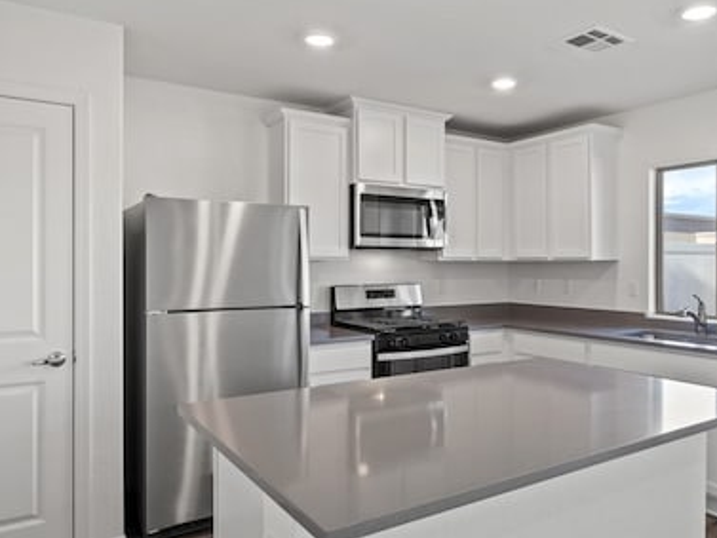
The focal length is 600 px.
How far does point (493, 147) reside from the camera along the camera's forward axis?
4.63 m

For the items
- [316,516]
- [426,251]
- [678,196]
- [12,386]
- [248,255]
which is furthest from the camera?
[426,251]

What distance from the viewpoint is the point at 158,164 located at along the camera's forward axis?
376 cm

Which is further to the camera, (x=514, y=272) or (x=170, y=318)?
(x=514, y=272)

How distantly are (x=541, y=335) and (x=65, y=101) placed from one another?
10.2 ft

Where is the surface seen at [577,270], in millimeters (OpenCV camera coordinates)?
(1716, 15, 4516)

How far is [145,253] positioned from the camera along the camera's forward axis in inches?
117

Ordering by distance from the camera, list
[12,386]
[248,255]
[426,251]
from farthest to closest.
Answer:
[426,251] > [248,255] > [12,386]

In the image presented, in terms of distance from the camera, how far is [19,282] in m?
2.68

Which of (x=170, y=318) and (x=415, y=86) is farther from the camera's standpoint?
(x=415, y=86)

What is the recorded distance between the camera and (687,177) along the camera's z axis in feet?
12.5

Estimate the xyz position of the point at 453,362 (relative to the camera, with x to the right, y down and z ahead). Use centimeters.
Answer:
(65, 62, 395)

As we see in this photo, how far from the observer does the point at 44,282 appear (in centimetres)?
273

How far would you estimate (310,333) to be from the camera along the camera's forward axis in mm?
3628

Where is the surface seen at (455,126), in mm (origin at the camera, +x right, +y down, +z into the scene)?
(793, -1150, 4730)

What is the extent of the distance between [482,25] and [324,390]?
1.81 m

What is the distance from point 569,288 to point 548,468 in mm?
3516

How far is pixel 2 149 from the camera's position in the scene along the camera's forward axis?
2.64 m

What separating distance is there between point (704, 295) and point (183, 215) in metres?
3.22

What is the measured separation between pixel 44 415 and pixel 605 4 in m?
3.00

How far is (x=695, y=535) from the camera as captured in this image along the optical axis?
1.97 metres

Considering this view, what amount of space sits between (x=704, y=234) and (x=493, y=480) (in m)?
3.23

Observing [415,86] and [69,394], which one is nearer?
[69,394]
